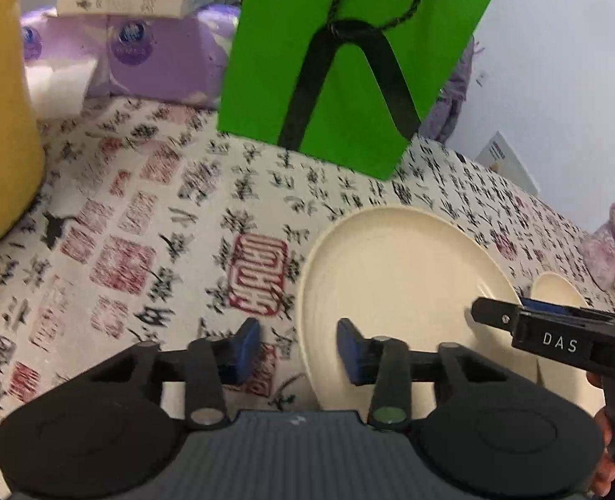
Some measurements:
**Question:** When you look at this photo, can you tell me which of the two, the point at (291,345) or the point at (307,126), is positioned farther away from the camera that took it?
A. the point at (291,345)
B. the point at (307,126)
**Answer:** B

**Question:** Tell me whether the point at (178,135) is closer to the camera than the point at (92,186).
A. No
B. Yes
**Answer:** A

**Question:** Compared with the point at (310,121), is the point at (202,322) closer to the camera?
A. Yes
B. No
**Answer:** A

